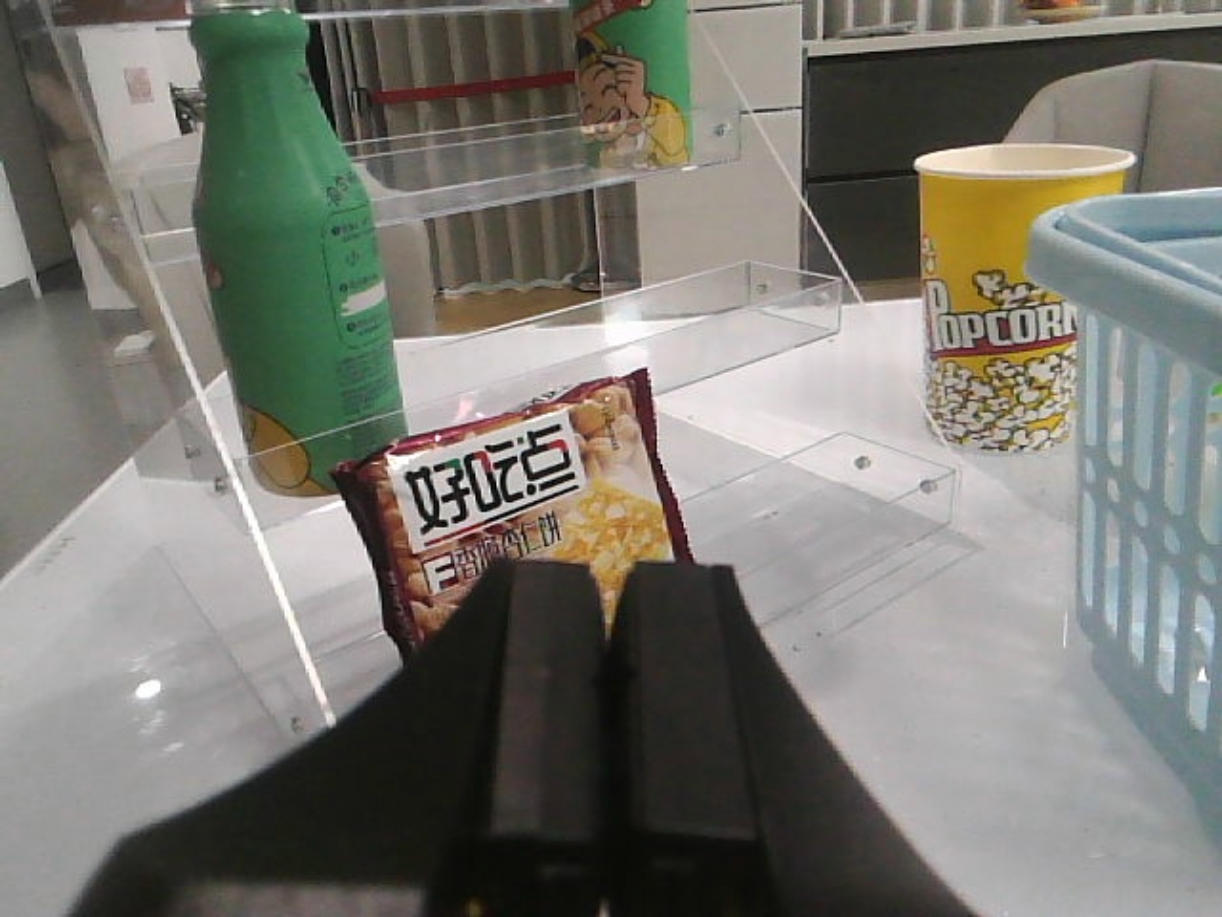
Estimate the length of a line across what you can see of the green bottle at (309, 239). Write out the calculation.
True span ≈ 6.4 cm
Edge pixels: (201, 257), (376, 228)
Span in pixels = √((376 - 201)² + (257 - 228)²) = 177 px
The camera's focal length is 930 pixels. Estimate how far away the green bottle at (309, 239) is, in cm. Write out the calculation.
Distance from the camera = focal length · true span / span in pixels = 930 · 6.4 / 177 = 33.6 cm
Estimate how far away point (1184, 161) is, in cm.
165.1
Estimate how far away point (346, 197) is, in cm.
35.0
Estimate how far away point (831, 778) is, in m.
0.079
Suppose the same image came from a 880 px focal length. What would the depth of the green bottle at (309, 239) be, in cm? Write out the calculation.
Distance from the camera = focal length · true span / span in pixels = 880 · 6.4 / 177 = 31.8 cm
